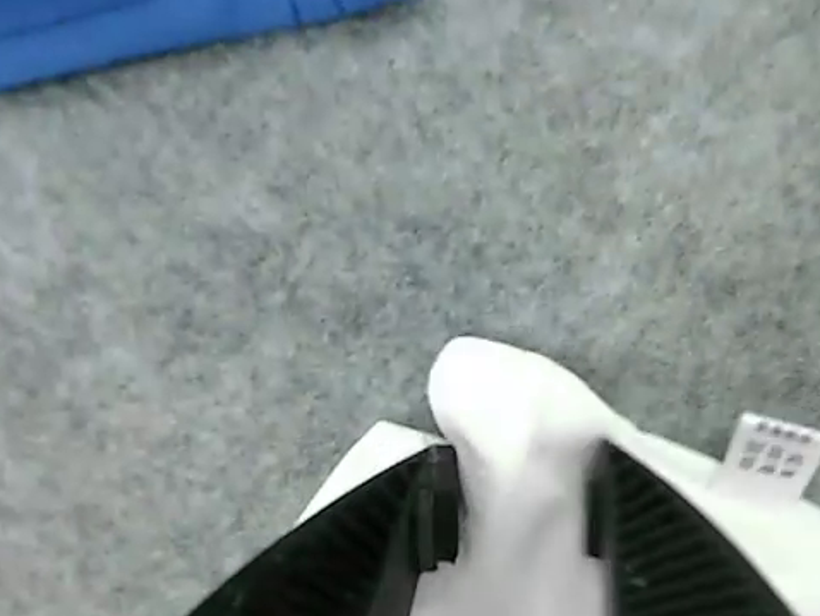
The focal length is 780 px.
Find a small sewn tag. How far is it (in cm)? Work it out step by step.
Location: (774, 452)
Opposite edges: (728, 450), (813, 473)
Size in the image = √((813 - 728)² + (473 - 450)²) = 88 px
Actual size ≈ 1.5 cm
Distance from the camera = focal length · actual size / size in the image = 780 · 1.5 / 88 = 13.3 cm
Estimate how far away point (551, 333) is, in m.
0.128
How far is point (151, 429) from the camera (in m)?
0.127
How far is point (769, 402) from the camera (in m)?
0.134
